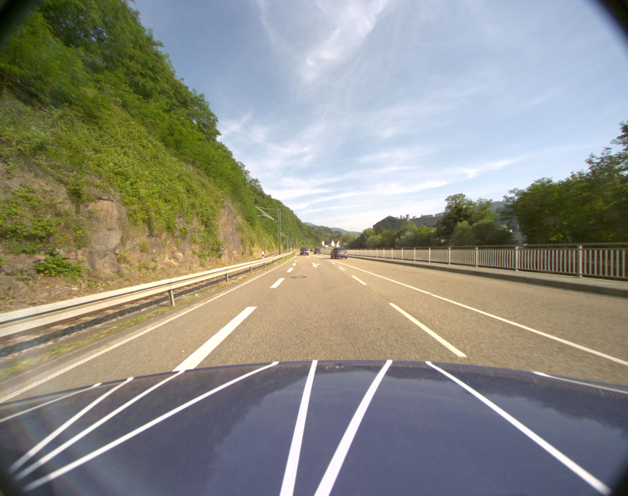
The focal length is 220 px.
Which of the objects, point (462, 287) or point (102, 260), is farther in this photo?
point (102, 260)

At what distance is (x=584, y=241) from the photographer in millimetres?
27343

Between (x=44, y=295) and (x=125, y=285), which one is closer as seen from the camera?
(x=44, y=295)

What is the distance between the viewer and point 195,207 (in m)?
20.3

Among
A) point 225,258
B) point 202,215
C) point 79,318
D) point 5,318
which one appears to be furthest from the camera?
point 225,258

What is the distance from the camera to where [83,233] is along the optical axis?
10046 millimetres

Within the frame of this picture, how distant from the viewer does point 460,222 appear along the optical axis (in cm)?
5162

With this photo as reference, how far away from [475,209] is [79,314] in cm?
6083

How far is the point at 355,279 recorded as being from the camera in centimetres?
1158

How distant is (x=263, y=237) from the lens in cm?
6773

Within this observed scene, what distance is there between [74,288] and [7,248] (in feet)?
7.66

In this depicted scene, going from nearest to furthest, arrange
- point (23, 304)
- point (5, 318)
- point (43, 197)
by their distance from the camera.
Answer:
point (5, 318)
point (23, 304)
point (43, 197)

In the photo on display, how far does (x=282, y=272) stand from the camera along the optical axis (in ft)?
51.3

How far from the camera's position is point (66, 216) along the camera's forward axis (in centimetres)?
935

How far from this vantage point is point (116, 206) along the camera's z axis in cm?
1202

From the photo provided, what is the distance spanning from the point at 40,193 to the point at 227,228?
2125cm

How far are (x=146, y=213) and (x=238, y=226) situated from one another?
20.3 m

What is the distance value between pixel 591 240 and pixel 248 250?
48397mm

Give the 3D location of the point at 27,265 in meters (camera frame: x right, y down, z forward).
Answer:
(-10.54, 0.54, 8.07)

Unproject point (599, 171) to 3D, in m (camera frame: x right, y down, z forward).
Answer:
(41.13, -11.41, 31.87)

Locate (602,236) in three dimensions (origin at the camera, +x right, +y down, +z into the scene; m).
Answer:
(36.30, -1.70, 27.89)

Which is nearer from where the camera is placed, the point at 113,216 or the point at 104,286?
the point at 104,286

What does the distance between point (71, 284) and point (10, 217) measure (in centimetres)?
300
